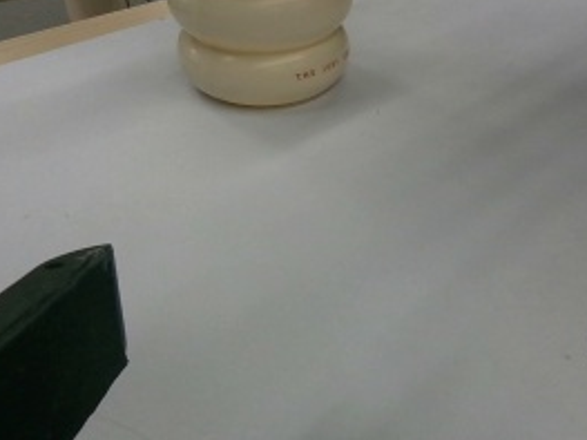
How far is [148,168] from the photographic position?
244mm

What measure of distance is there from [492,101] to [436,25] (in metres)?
0.12

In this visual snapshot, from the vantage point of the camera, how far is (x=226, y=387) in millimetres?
158

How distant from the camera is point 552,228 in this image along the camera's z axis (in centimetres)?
21.1

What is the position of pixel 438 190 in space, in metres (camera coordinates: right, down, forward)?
(0.070, -0.014, 0.230)

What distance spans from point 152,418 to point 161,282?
0.06 metres

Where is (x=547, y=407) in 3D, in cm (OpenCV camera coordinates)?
(8.2, 6.1, 15.1)

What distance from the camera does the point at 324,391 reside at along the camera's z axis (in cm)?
15.6

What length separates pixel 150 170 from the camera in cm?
24.3

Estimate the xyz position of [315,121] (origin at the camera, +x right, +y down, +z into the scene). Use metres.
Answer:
(0.013, -0.056, 0.276)

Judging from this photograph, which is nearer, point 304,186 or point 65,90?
point 304,186

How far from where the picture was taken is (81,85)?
30.6 cm

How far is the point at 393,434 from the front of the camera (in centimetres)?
14.6

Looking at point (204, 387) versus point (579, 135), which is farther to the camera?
point (579, 135)

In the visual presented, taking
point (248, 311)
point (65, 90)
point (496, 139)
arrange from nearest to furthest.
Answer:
point (248, 311) → point (496, 139) → point (65, 90)

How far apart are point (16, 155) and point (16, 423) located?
0.23 meters

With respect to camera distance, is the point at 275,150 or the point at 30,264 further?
the point at 275,150

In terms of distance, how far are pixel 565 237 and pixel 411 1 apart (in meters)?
0.29

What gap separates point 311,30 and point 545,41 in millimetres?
216

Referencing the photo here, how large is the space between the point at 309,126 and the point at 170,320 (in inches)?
5.53

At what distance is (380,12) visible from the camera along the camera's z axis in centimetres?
39.8

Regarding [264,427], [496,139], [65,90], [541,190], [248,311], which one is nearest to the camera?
[264,427]

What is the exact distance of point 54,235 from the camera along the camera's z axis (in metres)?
0.21
